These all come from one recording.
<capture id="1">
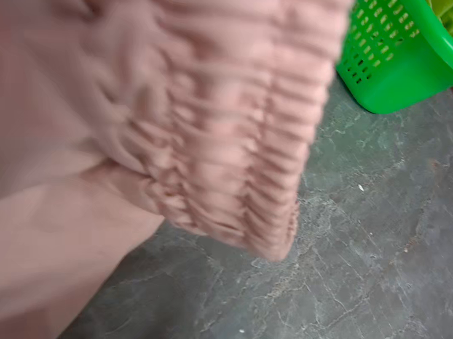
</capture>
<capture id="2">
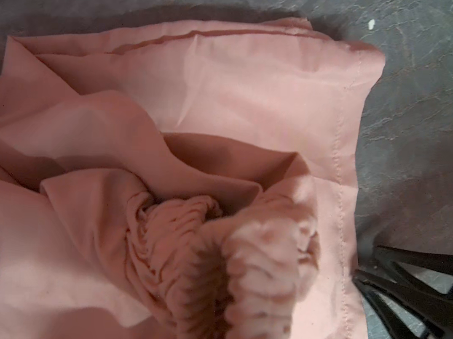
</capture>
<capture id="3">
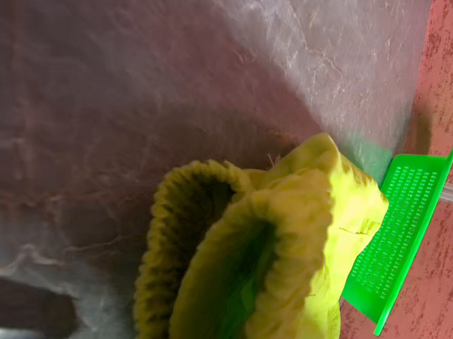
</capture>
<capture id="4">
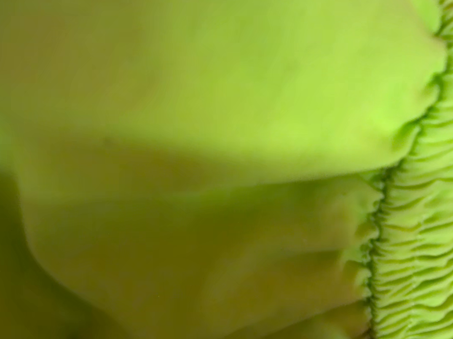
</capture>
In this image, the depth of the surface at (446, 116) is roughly 7.2 cm.
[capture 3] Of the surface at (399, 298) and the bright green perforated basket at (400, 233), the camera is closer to the bright green perforated basket at (400, 233).
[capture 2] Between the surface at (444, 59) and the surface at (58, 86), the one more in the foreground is the surface at (58, 86).
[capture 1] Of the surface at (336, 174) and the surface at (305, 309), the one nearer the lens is the surface at (305, 309).
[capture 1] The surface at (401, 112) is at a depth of 34.2 cm.
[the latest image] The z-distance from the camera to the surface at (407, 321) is 8.4 cm.
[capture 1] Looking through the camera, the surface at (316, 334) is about 18.3 cm away.
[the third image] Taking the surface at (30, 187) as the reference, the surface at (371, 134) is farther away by 31.1 cm.
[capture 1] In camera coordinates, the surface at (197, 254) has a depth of 17.3 cm.
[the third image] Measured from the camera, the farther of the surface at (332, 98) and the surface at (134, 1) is the surface at (332, 98).
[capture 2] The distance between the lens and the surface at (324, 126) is 22.4 cm.
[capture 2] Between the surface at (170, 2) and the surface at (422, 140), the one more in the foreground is the surface at (170, 2).
